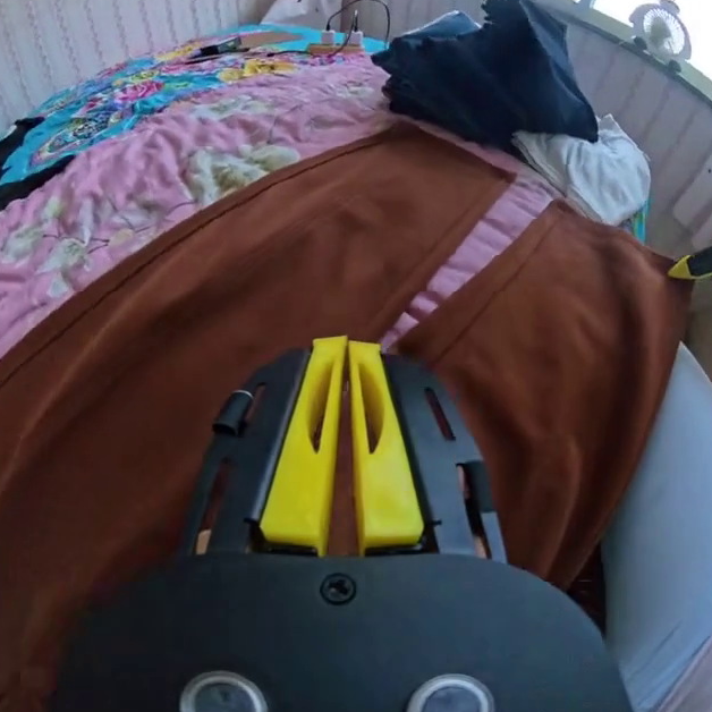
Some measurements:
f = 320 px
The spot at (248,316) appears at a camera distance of 29.2 cm.
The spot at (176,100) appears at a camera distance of 60.6 cm.
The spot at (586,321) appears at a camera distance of 31.5 cm.
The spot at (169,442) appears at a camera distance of 23.3 cm.
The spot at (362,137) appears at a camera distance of 48.9 cm.
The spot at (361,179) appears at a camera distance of 40.7 cm.
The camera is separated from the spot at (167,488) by 21.6 cm.
